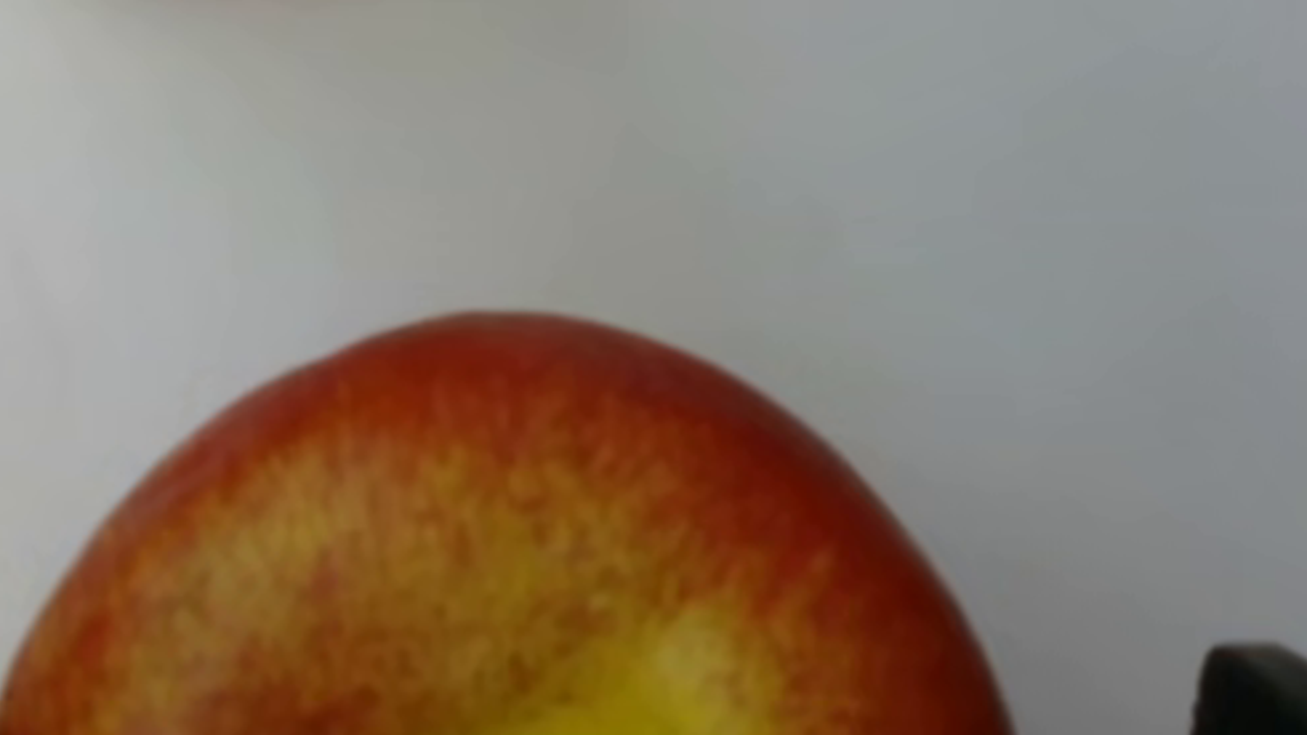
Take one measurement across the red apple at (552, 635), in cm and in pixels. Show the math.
True span ≈ 6.4 cm
Edges: (30, 635), (970, 635)
Span in pixels = 970 - 30 = 940 px
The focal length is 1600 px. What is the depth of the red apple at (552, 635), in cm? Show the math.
Depth = focal length × true span / span in pixels = 1600 × 6.4 / 940 = 10.9 cm
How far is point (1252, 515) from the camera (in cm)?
16.9
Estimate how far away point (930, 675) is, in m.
0.106
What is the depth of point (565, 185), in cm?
17.8
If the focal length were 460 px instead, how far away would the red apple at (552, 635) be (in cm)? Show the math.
Depth = focal length × true span / span in pixels = 460 × 6.4 / 940 = 3.1 cm
